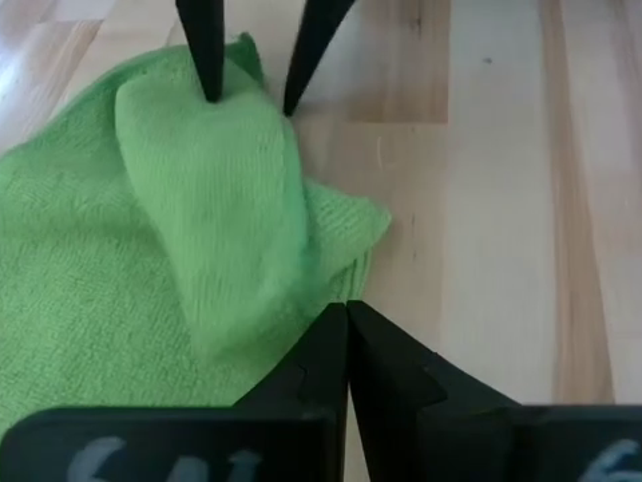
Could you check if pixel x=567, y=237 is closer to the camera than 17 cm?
yes
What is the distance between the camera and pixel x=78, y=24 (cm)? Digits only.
23.0
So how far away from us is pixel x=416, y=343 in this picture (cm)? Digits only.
8.1
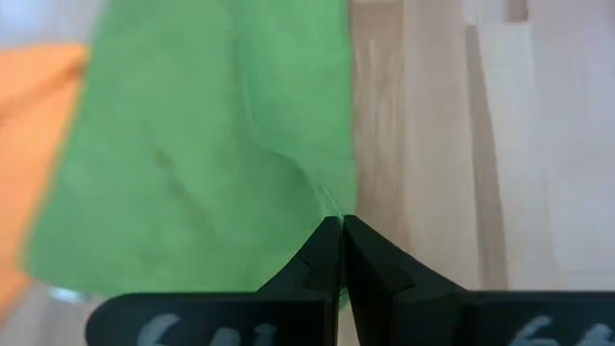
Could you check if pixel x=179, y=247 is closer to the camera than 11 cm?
no
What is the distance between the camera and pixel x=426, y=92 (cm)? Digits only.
22.1
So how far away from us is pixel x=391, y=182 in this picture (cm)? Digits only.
21.2
